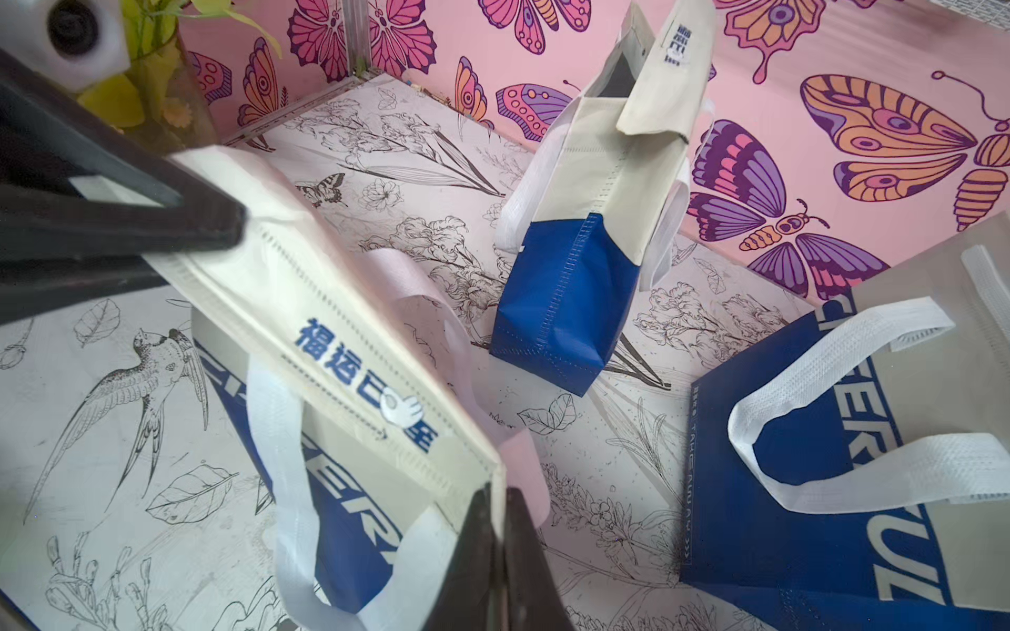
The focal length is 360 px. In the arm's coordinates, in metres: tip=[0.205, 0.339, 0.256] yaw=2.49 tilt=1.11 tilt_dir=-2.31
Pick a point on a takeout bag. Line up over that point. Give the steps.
Takeout bag: pixel (338, 406)
Where the gripper would land: (448, 567)
Error right in the picture ≈ -0.048 m
Error up in the picture ≈ 0.026 m
Picture right, in the arm's axes = (cos(yaw), sin(yaw)) = (cos(2.49), sin(2.49)) = (-0.795, 0.606)
Picture up, in the arm's axes = (-sin(yaw), cos(yaw)) = (-0.606, -0.795)
Move = error right · picture right + error up · picture up = -0.048 · (-0.795, 0.606) + 0.026 · (-0.606, -0.795) = (0.022, -0.050) m
New position = tip + move = (0.205, 0.339) + (0.022, -0.050) = (0.227, 0.289) m
Distance to move = √(0.022² + (-0.050)²) = 0.055 m
Lined up already (within 0.02 m)? 0.055 ≥ 0.02, so no
